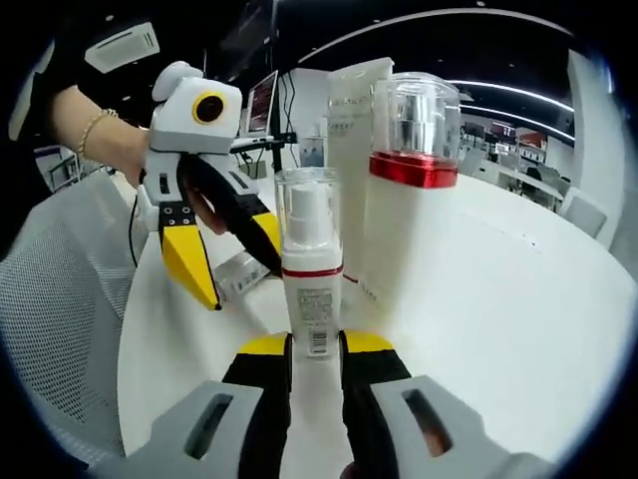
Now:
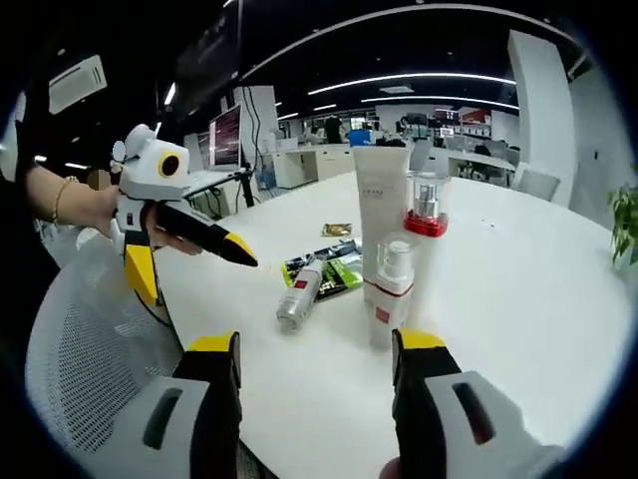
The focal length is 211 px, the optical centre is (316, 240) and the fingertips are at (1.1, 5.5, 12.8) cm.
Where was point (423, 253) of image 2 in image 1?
[400, 221]
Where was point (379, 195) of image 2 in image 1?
[348, 130]
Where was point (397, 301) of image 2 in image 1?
[314, 288]
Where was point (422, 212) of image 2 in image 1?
[402, 143]
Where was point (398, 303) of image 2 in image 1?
[322, 294]
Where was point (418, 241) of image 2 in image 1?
[385, 192]
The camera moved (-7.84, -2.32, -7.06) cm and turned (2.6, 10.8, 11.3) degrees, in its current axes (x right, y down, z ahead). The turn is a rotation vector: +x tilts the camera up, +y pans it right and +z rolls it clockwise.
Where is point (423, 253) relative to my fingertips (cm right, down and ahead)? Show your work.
In image 1: (400, 221)
Lens distortion: too large to triangulate
Depth ≈ 16.9 cm
Right of the camera ≈ 9.4 cm
Down from the camera ≈ 1.2 cm
From the fingertips = (right, down, depth) - fingertips = (9.4, 1.2, 16.9) - (1.1, 5.5, 12.8) = (8.3, -4.3, 4.1) cm
Would the fingertips close on that exact spot? no
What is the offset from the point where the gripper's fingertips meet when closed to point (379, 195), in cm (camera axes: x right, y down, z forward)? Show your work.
In image 1: (348, 130)
Lens distortion: noticeable, but triangulation still works here
With the camera's turn undone = (348, 130) rotated by (-2.6, -10.8, -11.3) degrees = (287, 142)
Parallax in x = 287 - 379 = -92 px
Pixels from centre = 287 - 316 = -29 px
Depth = (focal length * move right - pixels from centre * move ahead) / parallax = (211 * (-7.84) - (-29) * (-7.06)) / (-92) = (-1654.24 - 204.74) / (-92) = -1858.98 / (-92) = 20.2 cm
Right of the camera ≈ 6.3 cm
Down from the camera ≈ -4.5 cm
From the fingertips = (right, down, depth) - fingertips = (6.3, -4.5, 20.2) - (1.1, 5.5, 12.8) = (5.2, -10.0, 7.4) cm
Would the fingertips close on that exact spot? no
